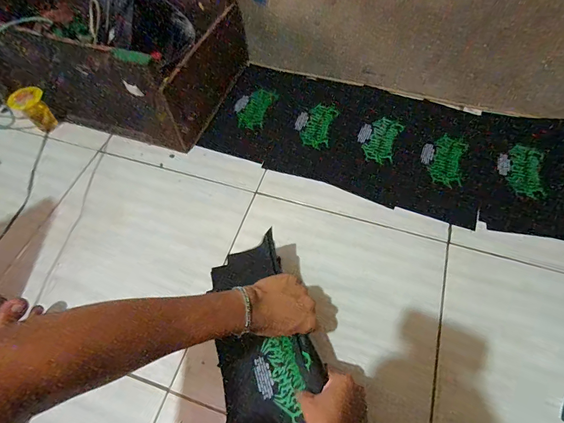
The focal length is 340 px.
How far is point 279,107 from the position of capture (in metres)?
0.845

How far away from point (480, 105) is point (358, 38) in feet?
1.087

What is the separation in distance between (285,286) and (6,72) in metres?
0.751

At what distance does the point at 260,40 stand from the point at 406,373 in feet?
2.583

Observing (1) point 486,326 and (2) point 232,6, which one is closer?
(1) point 486,326

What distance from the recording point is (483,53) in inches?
29.75

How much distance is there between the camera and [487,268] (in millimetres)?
620

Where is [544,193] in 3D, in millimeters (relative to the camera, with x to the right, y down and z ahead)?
(540, -36, 701)

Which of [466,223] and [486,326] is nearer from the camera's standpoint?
[486,326]

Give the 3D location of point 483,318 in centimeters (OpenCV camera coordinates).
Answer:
(34.2, 18.2, 58.1)

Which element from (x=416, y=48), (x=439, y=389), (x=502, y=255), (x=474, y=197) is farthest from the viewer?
(x=416, y=48)

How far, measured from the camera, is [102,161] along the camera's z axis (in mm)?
780

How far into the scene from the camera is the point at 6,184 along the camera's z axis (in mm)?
859

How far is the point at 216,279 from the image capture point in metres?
0.635

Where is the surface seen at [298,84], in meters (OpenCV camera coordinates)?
(0.043, -0.326, 0.875)

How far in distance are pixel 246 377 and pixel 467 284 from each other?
1.369 feet

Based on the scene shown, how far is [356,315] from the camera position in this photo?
0.599 metres

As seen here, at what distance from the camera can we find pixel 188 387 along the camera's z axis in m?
0.548

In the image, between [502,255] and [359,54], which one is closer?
[502,255]

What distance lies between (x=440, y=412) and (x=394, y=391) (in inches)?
2.70

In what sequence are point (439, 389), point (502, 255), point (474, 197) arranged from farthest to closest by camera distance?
1. point (474, 197)
2. point (502, 255)
3. point (439, 389)

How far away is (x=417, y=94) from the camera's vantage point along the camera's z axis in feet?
2.793

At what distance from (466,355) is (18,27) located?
3.325 ft
